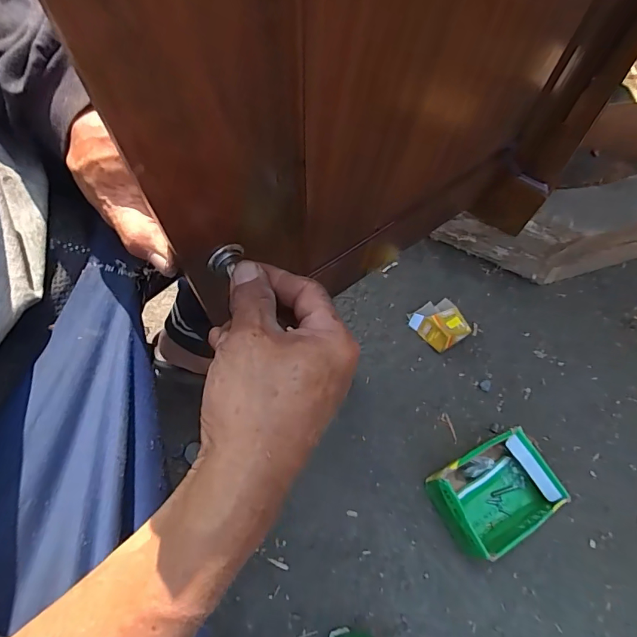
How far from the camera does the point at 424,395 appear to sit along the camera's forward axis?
61.1cm

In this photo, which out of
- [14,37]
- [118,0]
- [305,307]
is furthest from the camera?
[14,37]

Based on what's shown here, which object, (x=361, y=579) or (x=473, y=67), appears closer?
(x=473, y=67)

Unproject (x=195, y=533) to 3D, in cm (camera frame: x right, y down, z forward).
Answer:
(-5.0, 8.7, 17.3)

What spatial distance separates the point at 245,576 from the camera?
51.5 centimetres

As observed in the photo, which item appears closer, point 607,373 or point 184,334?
point 184,334

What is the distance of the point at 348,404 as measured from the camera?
1.986ft

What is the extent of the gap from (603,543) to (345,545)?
0.326 meters

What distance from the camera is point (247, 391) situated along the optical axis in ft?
0.611

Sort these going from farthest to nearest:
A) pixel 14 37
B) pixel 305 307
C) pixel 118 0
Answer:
pixel 14 37
pixel 305 307
pixel 118 0

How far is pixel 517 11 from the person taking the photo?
0.257 meters

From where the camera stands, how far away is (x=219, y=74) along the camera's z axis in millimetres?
159

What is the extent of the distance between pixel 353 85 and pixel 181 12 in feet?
0.402

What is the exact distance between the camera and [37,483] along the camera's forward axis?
258 mm

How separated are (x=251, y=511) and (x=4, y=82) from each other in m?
0.277

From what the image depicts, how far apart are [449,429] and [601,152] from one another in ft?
1.993

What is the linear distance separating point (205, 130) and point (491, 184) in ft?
1.241

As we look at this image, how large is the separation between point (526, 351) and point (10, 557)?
2.121 feet

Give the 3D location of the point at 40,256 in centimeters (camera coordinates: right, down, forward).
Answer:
(-18.8, -4.2, 28.9)

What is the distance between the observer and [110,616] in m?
0.171

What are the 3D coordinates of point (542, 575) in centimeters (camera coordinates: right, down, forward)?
(27.4, 31.4, 52.1)

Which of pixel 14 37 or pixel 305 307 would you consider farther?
pixel 14 37

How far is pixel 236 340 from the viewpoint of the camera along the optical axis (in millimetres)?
198
